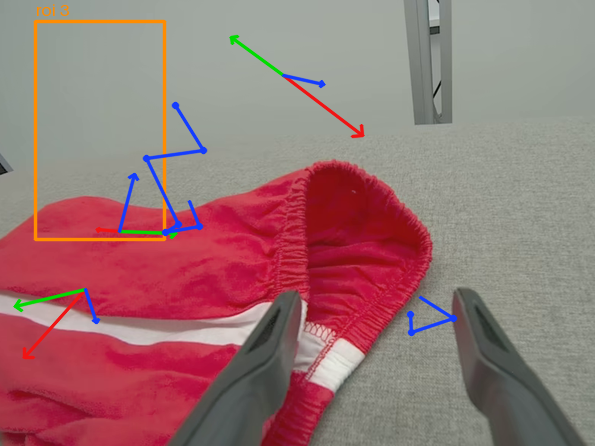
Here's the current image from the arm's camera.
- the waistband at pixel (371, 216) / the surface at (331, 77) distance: 0.495 meters.
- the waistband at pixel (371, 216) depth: 0.180 meters.
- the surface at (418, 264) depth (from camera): 0.171 meters.
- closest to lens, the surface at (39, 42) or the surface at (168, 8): The surface at (168, 8).
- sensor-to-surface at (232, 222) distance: 0.199 meters.
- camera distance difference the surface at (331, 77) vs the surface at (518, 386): 0.549 meters.
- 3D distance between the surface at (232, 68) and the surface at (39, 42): 0.357 meters.
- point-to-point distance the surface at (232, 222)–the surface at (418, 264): 0.095 meters.
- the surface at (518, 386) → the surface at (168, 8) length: 0.718 meters.
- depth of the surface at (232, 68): 0.658 meters.
